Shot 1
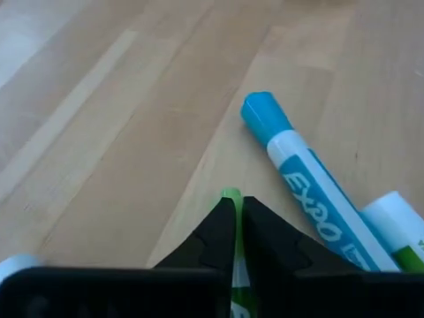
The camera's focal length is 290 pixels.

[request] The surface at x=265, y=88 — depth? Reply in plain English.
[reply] The camera is 14.1 cm from the surface at x=265, y=88.
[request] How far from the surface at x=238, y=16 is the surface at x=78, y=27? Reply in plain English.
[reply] roughly 9.6 cm
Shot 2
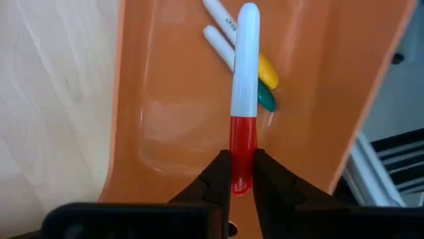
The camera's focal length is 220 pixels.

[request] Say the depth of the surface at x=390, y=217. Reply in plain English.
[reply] Roughly 3.4 cm.
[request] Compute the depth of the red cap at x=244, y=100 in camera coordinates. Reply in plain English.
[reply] About 9.5 cm.
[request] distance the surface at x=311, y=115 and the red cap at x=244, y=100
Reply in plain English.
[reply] 9.3 cm
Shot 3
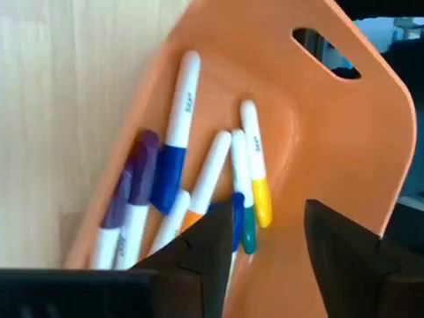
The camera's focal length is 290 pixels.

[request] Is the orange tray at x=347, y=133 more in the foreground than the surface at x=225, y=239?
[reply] No.
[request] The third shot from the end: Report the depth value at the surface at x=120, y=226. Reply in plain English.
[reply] I'd say 11.1 cm.
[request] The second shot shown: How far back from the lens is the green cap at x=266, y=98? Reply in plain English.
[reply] 17.9 cm, roughly.
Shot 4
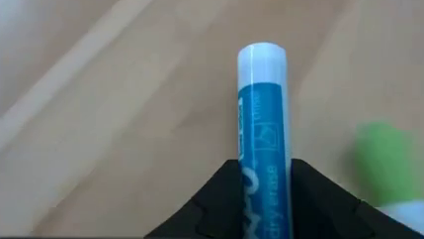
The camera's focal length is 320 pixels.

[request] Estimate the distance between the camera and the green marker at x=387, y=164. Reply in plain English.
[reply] That's 10.5 cm.
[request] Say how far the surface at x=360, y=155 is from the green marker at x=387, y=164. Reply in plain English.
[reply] It's about 1.0 cm.
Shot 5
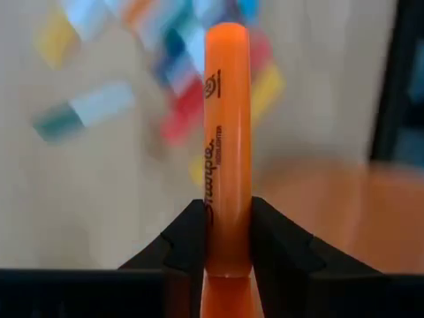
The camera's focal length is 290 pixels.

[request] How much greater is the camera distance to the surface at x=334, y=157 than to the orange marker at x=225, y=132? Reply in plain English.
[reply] 21.3 cm.
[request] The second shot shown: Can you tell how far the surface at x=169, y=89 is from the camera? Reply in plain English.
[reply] It's 17.4 cm away.
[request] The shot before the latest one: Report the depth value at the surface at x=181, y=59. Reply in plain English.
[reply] I'd estimate 14.1 cm.
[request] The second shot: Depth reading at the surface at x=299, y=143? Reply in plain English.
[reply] Its depth is about 17.1 cm.
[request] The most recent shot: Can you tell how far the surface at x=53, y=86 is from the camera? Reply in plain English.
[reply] 22.8 cm, roughly.
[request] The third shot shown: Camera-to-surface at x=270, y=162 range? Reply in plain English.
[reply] The depth is 19.6 cm.
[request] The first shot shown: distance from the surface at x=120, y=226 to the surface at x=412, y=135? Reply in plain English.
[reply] Approximately 12.8 cm.
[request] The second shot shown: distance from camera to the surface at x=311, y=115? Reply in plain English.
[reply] That's 16.4 cm.
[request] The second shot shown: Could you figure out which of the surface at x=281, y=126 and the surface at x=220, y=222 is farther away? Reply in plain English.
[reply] The surface at x=281, y=126 is deeper.
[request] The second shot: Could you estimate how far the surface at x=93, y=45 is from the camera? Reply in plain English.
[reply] The depth is 15.2 cm.
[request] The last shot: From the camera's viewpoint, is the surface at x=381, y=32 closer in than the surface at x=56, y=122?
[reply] No.
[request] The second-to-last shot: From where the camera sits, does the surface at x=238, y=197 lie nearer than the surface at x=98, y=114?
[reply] Yes.
